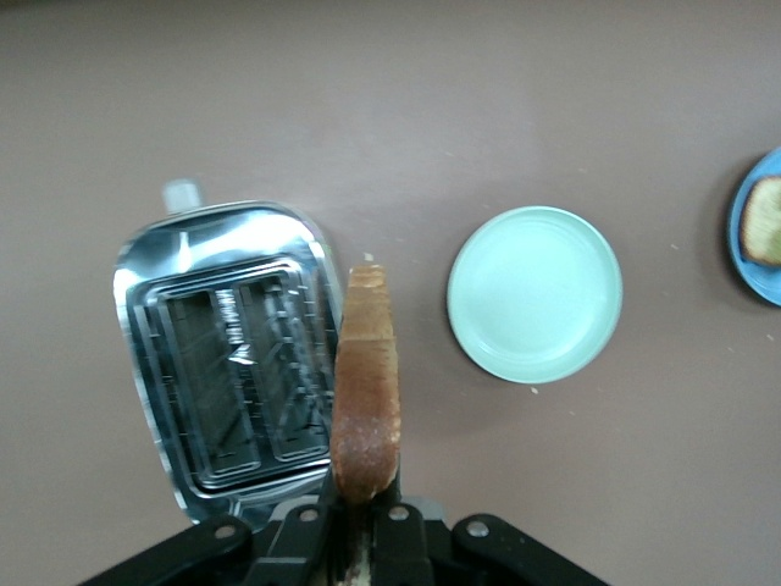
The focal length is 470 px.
<question>How far apart are the plate seen at (535, 289) and the slice seen at (760, 222) in real space, point to point in cm? Roughly is fine. Digits only.</question>
<answer>27</answer>
<question>Looking at the picture, what's the actual width of the plate seen at (535, 289) in cm? Roughly is fine. Digits only.</question>
<answer>20</answer>
